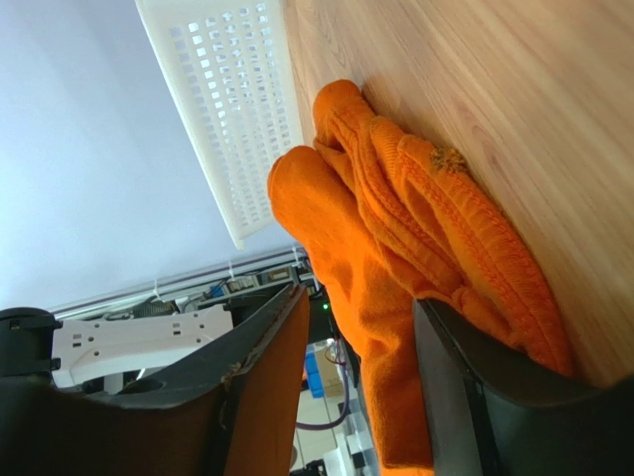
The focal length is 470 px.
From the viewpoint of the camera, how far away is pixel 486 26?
0.286ft

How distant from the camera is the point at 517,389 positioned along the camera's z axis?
62mm

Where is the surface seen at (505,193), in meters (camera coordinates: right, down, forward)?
(0.041, -0.010, 0.097)

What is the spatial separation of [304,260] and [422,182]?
888mm

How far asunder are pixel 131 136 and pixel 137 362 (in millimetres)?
348

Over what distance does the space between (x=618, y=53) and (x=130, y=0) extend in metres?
0.65

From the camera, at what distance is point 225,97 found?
423 millimetres

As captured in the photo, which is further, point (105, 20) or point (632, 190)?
point (105, 20)

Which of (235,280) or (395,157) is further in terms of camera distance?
(235,280)

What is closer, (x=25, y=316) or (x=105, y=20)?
(x=25, y=316)

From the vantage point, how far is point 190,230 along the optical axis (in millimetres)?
920

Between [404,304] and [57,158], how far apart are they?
0.73 metres

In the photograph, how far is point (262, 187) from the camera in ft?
1.72

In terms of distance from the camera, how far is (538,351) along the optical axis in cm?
9.0

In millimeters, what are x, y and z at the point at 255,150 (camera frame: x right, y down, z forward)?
(-61, -89, 481)

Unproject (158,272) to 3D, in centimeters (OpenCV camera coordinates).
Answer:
(-32.1, 7.1, 99.6)

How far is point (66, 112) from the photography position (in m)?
0.68

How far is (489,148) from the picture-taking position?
9.9 centimetres

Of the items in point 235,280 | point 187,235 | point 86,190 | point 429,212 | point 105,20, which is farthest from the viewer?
point 235,280

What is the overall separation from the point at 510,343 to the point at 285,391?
55mm

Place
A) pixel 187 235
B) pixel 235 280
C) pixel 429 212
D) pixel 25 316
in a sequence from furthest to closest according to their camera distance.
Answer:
pixel 235 280 > pixel 187 235 > pixel 25 316 > pixel 429 212

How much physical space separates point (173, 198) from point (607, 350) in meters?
0.83

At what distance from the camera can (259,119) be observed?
1.502ft
